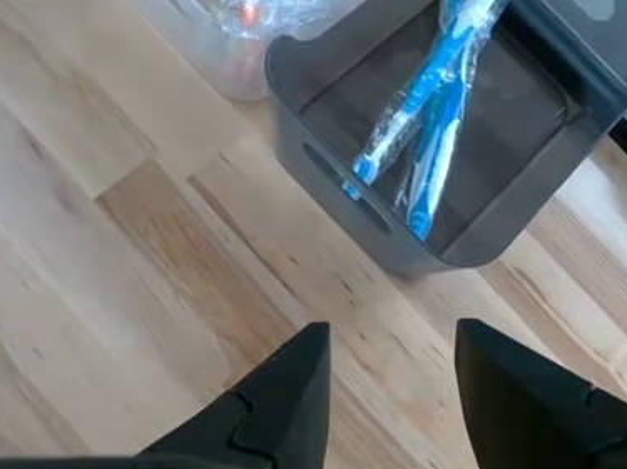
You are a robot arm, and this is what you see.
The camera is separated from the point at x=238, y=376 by 27.9 centimetres.
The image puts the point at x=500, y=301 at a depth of 31.0 centimetres.
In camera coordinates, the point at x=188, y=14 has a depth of 25.8 centimetres.
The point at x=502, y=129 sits 33.7 centimetres from the camera.
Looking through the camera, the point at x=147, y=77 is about 31.4 centimetres away.
